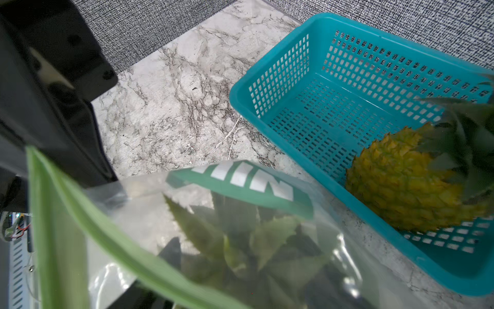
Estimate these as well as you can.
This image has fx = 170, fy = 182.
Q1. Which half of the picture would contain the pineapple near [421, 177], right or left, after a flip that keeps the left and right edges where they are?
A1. Right.

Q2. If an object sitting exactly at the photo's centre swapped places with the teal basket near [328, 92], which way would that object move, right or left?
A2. Right.

